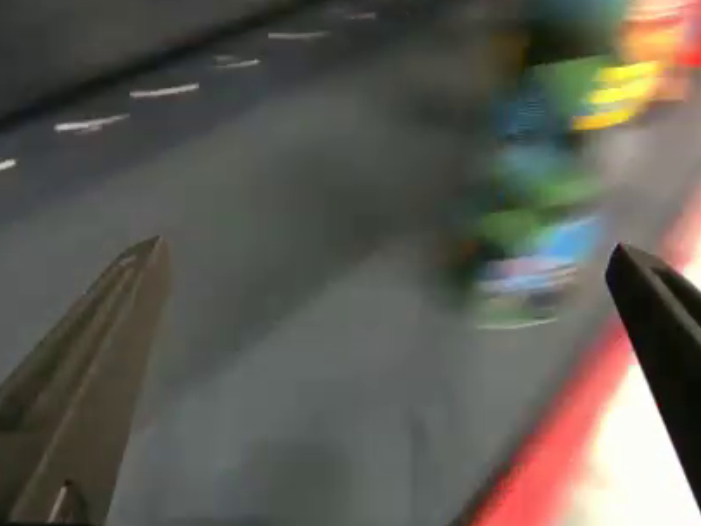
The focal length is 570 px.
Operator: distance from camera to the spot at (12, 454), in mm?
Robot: 74 mm.
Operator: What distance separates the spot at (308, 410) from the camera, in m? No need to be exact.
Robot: 0.24 m.
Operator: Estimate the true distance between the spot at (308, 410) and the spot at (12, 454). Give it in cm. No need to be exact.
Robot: 17 cm.
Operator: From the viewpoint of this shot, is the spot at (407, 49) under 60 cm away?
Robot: Yes.
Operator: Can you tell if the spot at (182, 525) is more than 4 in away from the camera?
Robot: Yes.
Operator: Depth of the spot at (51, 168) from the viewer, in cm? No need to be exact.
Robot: 30 cm.
